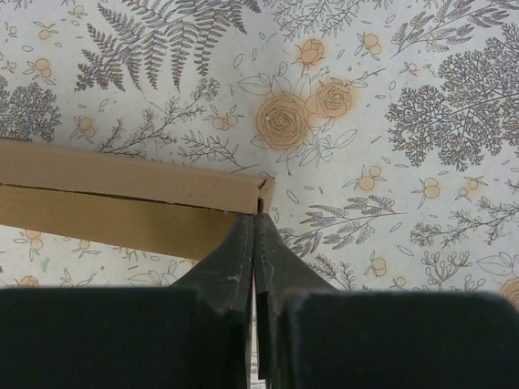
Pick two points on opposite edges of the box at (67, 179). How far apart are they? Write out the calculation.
Actual size ≈ 3.9 cm
Edge pixels: (59, 234), (72, 148)
Size in pixels = √((72 - 59)² + (234 - 148)²) = 87 px
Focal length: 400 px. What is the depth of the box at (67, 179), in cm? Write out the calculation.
Distance from the camera = focal length · actual size / size in pixels = 400 · 3.9 / 87 = 17.9 cm
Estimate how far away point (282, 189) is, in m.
0.297
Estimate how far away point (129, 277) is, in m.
0.303
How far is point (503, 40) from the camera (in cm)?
28.8
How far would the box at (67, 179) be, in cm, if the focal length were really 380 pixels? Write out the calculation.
Distance from the camera = focal length · actual size / size in pixels = 380 · 3.9 / 87 = 17.0 cm
